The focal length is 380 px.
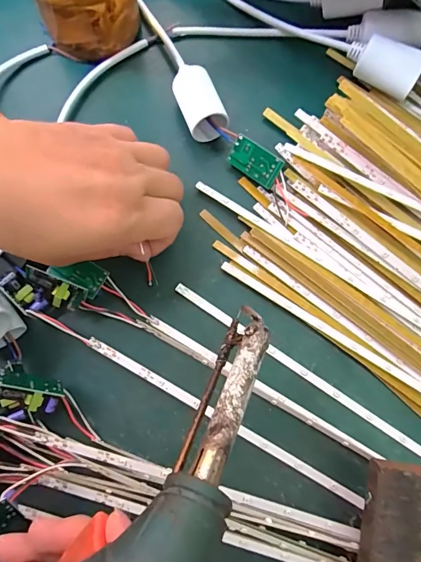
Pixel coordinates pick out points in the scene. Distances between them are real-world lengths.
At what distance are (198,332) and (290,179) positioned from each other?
0.12 meters

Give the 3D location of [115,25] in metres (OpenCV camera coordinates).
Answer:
(-0.069, -0.186, 0.286)

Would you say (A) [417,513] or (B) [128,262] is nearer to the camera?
(A) [417,513]

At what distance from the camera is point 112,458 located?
212 millimetres

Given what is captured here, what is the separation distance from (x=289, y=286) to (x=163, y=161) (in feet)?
0.38

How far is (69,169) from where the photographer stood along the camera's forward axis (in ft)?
0.61

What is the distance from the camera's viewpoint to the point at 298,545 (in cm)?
21.5

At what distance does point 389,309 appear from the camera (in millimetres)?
256

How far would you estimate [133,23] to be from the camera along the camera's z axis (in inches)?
11.71

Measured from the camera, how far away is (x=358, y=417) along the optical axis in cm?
24.4

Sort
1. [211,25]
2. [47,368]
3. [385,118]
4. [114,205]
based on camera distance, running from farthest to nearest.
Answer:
1. [211,25]
2. [385,118]
3. [47,368]
4. [114,205]

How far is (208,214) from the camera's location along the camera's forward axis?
273 mm

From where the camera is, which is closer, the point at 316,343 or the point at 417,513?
the point at 417,513

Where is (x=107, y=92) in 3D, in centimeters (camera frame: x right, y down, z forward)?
(-7.9, -14.4, 29.8)

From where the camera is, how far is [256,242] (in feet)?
0.88

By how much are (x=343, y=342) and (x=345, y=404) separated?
0.133 feet

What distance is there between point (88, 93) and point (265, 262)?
7.30 inches

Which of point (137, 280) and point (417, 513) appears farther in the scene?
point (137, 280)

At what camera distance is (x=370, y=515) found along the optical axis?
0.20 m

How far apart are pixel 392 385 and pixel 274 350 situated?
80 millimetres

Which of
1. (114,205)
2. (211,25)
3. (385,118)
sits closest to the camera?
(114,205)

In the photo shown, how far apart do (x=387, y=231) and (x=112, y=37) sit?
0.796ft

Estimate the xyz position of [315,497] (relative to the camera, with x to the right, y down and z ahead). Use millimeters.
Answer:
(66, 137, 232)
